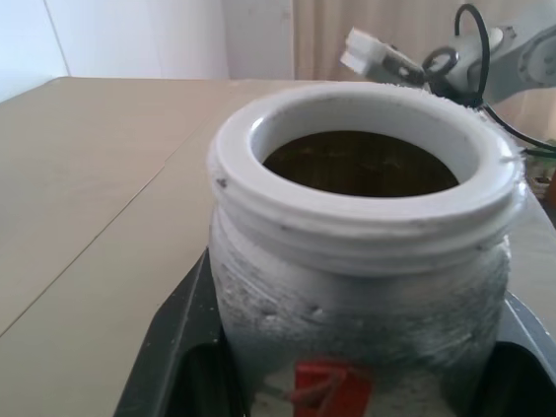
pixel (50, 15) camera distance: 80 centimetres
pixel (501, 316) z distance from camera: 6 centimetres
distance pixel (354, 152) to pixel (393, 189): 1 centimetre
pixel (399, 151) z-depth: 7 centimetres
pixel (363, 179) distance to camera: 7 centimetres
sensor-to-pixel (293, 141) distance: 7 centimetres
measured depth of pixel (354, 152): 7 centimetres
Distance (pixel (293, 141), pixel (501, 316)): 5 centimetres
